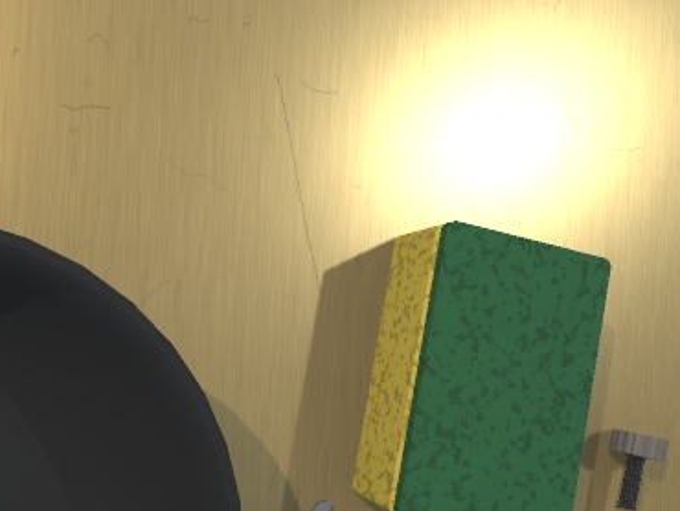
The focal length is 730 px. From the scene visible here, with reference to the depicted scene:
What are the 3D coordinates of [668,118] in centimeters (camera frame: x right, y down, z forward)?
(12.9, -5.3, 31.8)

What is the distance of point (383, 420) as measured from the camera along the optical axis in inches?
9.53

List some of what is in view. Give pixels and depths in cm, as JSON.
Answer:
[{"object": "bolt", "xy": [636, 453], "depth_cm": 27.9}, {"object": "sponge", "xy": [482, 381], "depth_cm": 23.2}]

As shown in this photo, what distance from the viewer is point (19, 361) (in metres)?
0.206

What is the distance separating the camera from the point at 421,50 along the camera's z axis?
280 millimetres

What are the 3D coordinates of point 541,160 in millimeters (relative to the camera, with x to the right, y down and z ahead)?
(75, -35, 295)

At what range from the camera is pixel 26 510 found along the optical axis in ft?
0.686

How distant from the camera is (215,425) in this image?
0.184 meters

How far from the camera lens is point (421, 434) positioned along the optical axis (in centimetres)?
22.2

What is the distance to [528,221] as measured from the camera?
0.952ft

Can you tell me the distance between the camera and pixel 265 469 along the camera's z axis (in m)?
0.243
